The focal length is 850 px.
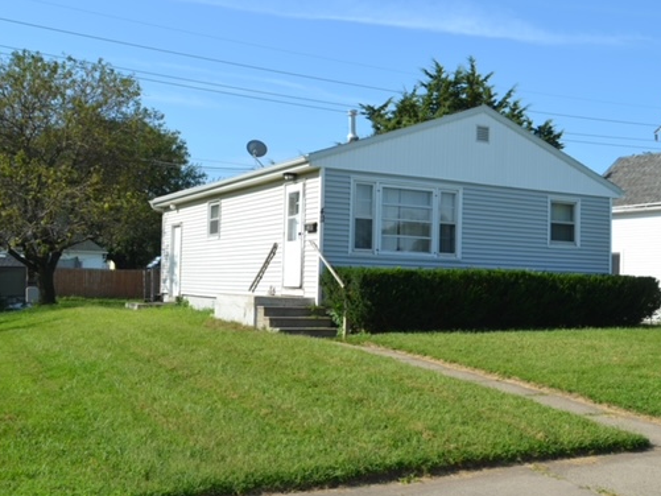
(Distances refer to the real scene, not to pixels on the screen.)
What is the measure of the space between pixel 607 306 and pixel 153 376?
10892mm

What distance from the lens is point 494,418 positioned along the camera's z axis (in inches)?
319

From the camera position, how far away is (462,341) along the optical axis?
13.1 meters

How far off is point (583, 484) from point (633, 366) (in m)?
5.06

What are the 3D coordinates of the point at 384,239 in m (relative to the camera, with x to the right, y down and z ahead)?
(1.08, -0.17, 17.04)

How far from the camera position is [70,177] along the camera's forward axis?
26.5 metres

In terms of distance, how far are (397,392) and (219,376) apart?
78.8 inches

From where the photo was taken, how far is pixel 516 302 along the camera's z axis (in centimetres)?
1593

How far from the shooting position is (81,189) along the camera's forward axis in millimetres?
26137

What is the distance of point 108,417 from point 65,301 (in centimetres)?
2456

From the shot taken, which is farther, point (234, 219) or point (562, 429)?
point (234, 219)

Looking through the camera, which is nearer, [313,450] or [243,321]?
[313,450]

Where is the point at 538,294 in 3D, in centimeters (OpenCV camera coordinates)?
(400, 90, 1622)

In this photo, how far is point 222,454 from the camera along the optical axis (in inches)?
264

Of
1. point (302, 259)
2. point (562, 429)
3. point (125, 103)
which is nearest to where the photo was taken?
point (562, 429)

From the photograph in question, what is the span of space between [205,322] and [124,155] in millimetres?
14221

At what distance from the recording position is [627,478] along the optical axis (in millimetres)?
6820

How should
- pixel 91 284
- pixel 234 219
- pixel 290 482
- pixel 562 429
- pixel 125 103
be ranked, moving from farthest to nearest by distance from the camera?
pixel 91 284
pixel 125 103
pixel 234 219
pixel 562 429
pixel 290 482

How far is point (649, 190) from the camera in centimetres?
2465

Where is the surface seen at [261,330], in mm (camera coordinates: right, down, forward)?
(-1134, 1365, 14159)

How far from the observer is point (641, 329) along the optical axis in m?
16.7

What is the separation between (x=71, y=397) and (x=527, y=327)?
983 cm

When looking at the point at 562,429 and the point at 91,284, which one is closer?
the point at 562,429
